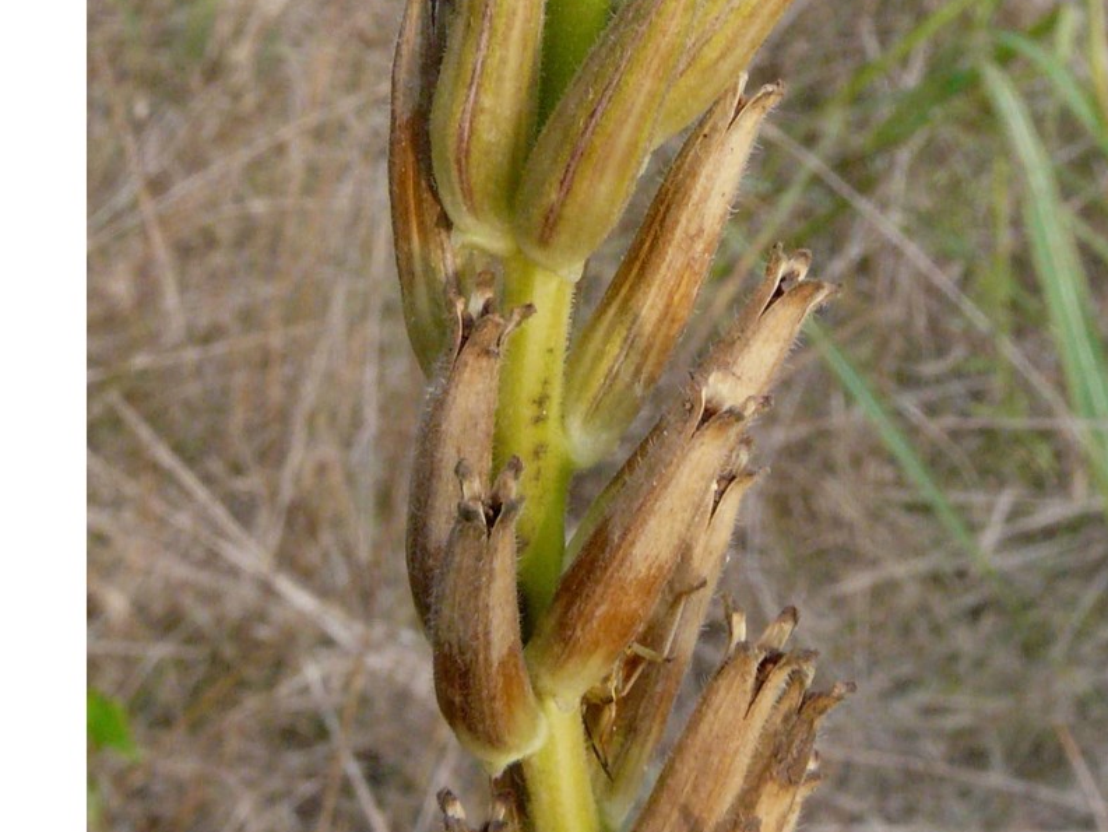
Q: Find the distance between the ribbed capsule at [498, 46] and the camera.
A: 6 in
